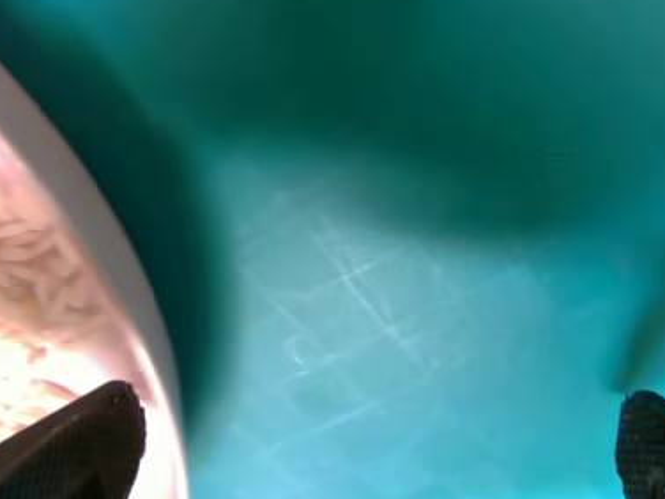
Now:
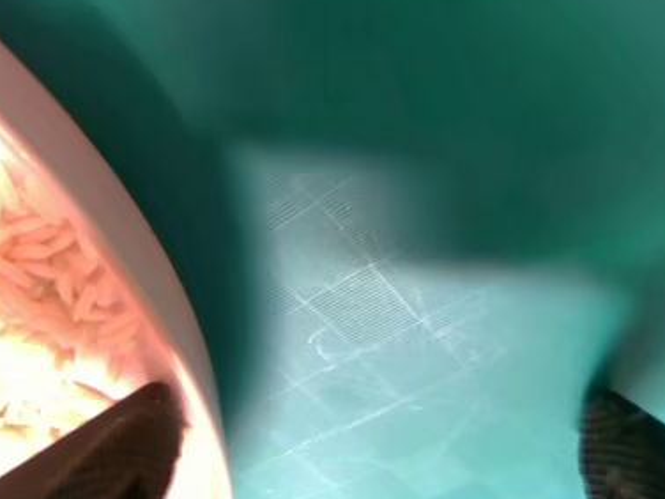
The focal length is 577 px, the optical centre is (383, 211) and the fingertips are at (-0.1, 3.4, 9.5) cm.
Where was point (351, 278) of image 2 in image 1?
[325, 289]
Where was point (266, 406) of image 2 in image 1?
[238, 407]
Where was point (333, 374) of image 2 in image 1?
[306, 378]
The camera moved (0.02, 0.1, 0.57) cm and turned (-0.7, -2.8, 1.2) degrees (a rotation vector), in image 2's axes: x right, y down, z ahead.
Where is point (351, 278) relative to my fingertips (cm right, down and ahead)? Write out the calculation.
Match in image 1: (325, 289)
Lens distortion: small
With the camera's turn undone = (325, 289) rotated by (0.7, 2.8, -1.2) degrees = (355, 282)
Parallax in x = 355 − 351 = 4 px, too small to triangulate
Depth by eye ≈ 8.9 cm
Right of the camera = (x − centre x) × depth / focal length = (351 − 383) × 8.9 / 577 = -0.5 cm
Down from the camera = (y − centre y) × depth / focal length = (278 − 211) × 8.9 / 577 = 1.0 cm
Offset = (right, down, depth) − fingertips = (-0.5, 1.0, 8.9) − (-0.1, 3.4, 9.5) = (-0.4, -2.4, -0.6) cm
Is that point where the fingertips would close? no
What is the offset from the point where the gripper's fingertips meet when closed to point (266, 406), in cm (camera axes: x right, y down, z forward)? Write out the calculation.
Match in image 1: (238, 407)
Lens distortion: small
With the camera's turn undone = (238, 407) rotated by (0.7, 2.8, -1.2) degrees = (272, 400)
Parallax in x = 272 − 266 = 6 px, too small to triangulate
Depth by eye ≈ 10.5 cm
Right of the camera = (x − centre x) × depth / focal length = (266 − 383) × 10.5 / 577 = -2.1 cm
Down from the camera = (y − centre y) × depth / focal length = (406 − 211) × 10.5 / 577 = 3.5 cm
Offset = (right, down, depth) − fingertips = (-2.1, 3.5, 10.5) − (-0.1, 3.4, 9.5) = (-2.0, 0.1, 1.0) cm
Is that point where the fingertips would close? maybe
